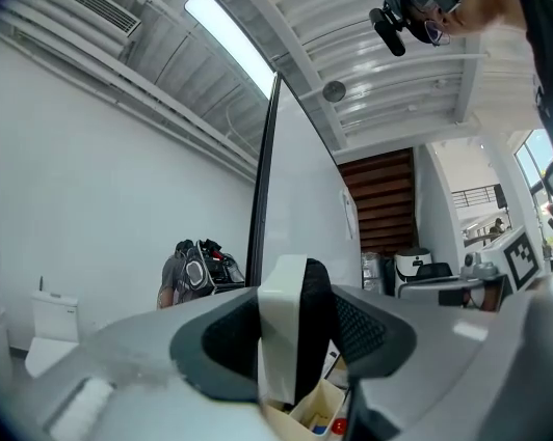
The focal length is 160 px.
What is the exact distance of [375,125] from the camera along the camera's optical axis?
146.8 cm

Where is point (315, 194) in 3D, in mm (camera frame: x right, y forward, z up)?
(112, 436, 74)

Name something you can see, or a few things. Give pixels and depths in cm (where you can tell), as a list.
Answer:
- eraser [289, 337]: 7.6 cm
- box [315, 420]

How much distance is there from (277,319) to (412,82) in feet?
6.880

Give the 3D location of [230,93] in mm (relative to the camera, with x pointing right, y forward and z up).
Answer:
(-538, 1382, 1380)

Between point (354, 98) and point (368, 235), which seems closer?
point (354, 98)

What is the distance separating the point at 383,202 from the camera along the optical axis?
2.361 metres

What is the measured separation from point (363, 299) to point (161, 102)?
76.82 inches

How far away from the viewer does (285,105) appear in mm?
341

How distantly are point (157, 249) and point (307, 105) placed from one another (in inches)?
84.25

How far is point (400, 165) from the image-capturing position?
1.857 metres

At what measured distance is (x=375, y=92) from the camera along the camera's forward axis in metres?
1.117

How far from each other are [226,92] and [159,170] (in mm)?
1102

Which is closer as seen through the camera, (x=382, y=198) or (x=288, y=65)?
(x=288, y=65)

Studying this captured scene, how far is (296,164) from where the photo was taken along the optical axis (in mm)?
356

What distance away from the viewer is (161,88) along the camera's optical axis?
4.057ft

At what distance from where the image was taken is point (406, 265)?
1701 millimetres

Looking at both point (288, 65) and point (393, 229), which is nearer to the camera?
point (288, 65)
